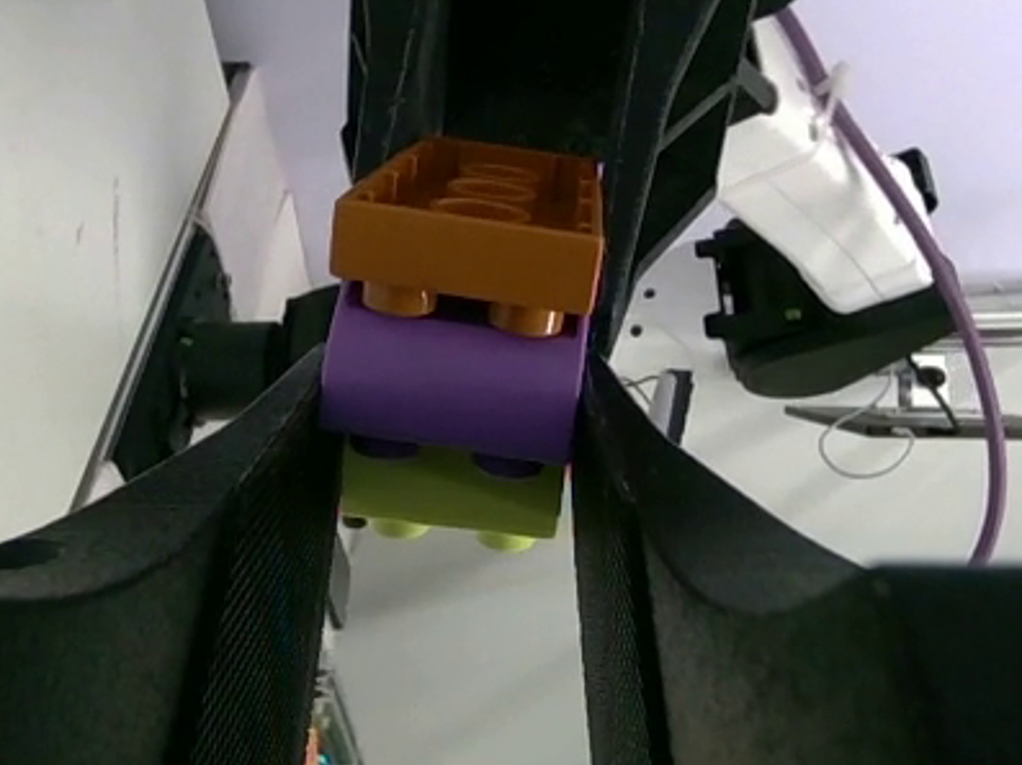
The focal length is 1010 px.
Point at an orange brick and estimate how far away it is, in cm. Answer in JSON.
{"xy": [495, 225], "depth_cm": 11.8}
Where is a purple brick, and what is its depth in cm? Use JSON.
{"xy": [444, 379], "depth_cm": 12.2}
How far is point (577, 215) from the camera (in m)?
0.132
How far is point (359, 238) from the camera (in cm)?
11.9
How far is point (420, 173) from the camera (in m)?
0.143
